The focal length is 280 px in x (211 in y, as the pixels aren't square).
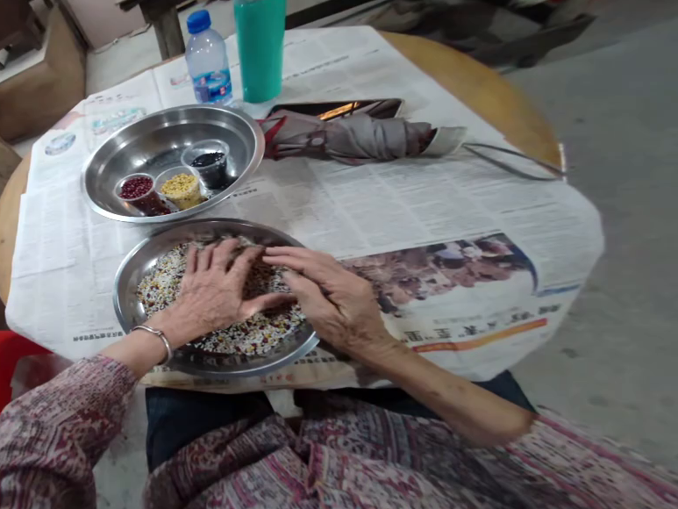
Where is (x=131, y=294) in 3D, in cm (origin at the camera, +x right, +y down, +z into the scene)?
(-22.4, 7.5, 31.6)

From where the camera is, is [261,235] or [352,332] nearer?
[352,332]

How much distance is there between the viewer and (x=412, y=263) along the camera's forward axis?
425 mm

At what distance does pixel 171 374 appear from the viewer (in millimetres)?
305

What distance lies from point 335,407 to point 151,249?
12.62 inches

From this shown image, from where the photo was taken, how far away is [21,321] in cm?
28.2

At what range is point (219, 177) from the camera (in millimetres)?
412

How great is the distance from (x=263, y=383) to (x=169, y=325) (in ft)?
0.427

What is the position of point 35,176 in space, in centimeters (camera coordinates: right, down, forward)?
(-56.8, -23.9, 40.3)

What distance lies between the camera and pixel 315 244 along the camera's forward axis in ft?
1.362

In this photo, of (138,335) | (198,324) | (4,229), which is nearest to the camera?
(138,335)

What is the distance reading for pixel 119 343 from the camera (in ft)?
0.786

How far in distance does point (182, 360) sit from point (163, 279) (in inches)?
5.59

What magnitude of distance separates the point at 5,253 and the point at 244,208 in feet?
1.544

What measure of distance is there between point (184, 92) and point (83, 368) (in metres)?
0.672

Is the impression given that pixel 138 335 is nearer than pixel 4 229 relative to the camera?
Yes

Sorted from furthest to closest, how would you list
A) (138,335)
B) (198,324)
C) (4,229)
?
(4,229) > (198,324) > (138,335)

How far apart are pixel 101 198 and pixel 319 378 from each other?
41.8 centimetres

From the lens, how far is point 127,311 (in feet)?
0.970

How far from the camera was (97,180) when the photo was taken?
1.131 ft

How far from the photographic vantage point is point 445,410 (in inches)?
12.98

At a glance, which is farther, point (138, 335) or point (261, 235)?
point (261, 235)

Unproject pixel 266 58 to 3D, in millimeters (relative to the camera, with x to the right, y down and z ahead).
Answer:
(-78, -387, 454)
